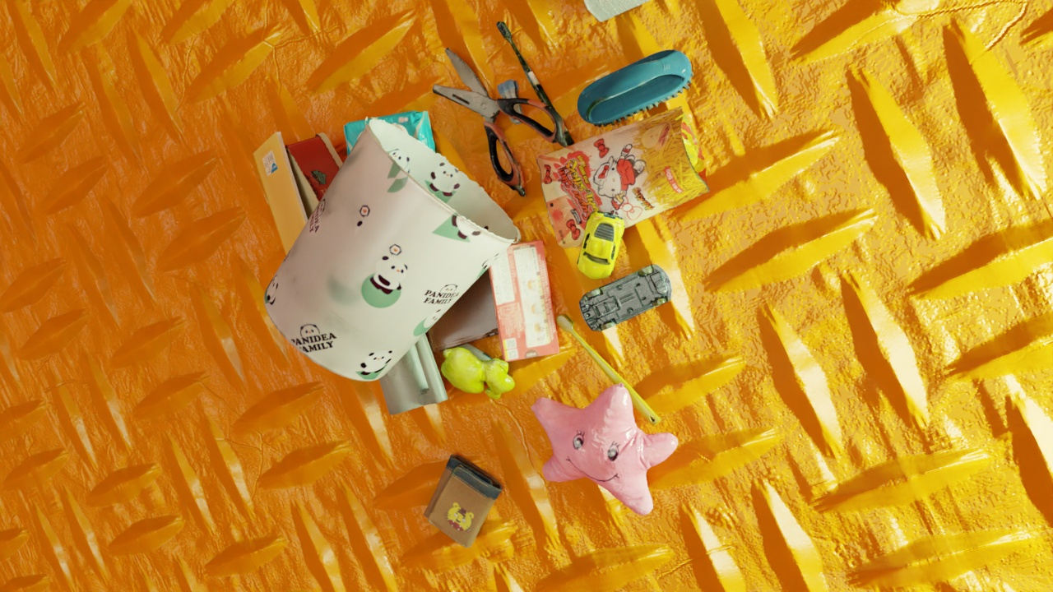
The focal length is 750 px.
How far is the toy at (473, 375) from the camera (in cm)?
104.1
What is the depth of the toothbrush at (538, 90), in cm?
96.9
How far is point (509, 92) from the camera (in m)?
0.97
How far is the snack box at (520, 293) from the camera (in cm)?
99.9
